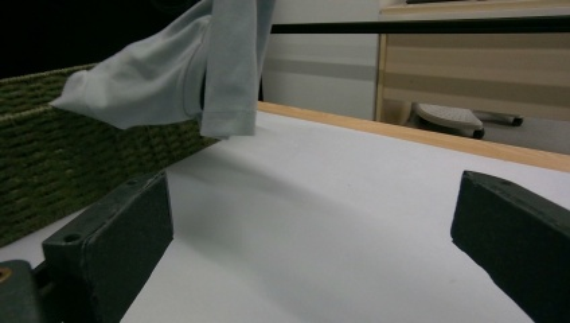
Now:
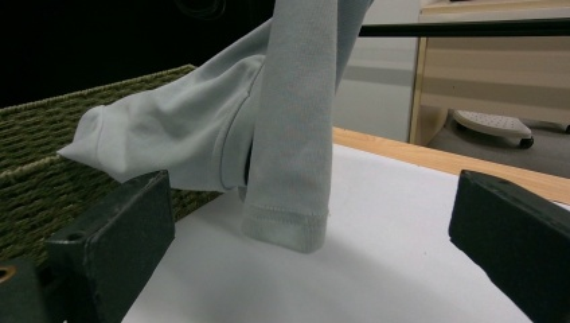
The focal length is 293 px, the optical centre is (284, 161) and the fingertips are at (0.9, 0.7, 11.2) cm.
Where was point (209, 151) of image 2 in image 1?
[174, 85]
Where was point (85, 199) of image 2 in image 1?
[72, 146]
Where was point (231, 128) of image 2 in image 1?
[190, 66]
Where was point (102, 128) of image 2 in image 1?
[87, 83]
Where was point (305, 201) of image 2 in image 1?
[239, 102]
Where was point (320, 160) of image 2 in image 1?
[247, 75]
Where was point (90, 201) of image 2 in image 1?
[77, 147]
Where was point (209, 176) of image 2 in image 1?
[175, 106]
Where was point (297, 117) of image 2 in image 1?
[232, 48]
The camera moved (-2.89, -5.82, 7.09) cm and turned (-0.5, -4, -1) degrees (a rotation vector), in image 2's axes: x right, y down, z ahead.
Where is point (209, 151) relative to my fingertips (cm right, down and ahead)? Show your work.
Same point in image 1: (174, 85)
Lens distortion: small
Corrected for the turn = (174, 85) rotated by (0.5, 4, 1) degrees = (198, 82)
Disparity in y = 82 − 151 = -69 px
Pixels from centre = 82 − 161 = -79 px
Depth = (focal length × move down − pixels from centre × move ahead) / disparity = (293 × (-5.82) − (-79) × 7.09) / (-69) = (-1705.26 − (-560.11)) / (-69) = -1145.15 / (-69) = 16.6 cm
Right of the camera = (x − centre x) × depth / focal length = (209 − 284) × 16.6 / 293 = -4.2 cm
Down from the camera = (y − centre y) × depth / focal length = (151 − 161) × 16.6 / 293 = -0.6 cm
From the fingertips = (right, down, depth) − fingertips = (-4.2, -0.6, 16.6) − (0.9, 0.7, 11.2) = (-5.1, -1.3, 5.4) cm
If I closed now, would that point be between the fingertips? no
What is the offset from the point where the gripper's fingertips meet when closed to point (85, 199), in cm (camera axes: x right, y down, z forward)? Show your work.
Same point in image 1: (72, 146)
Lens distortion: small
Corrected for the turn = (72, 146) rotated by (0.5, 4, 1) degrees = (102, 141)
Disparity in y = 141 − 199 = -58 px
Pixels from centre = 141 − 161 = -20 px
Depth = (focal length × move down − pixels from centre × move ahead) / disparity = (293 × (-5.82) − (-20) × 7.09) / (-58) = (-1705.26 − (-141.8)) / (-58) = -1563.46 / (-58) = 27.0 cm
Right of the camera ≈ -18.5 cm
Down from the camera ≈ 3.6 cm
From the fingertips = (right, down, depth) − fingertips = (-18.5, 3.6, 27.0) − (0.9, 0.7, 11.2) = (-19.4, 2.9, 15.8) cm
If I closed now, would that point be between the fingertips? no
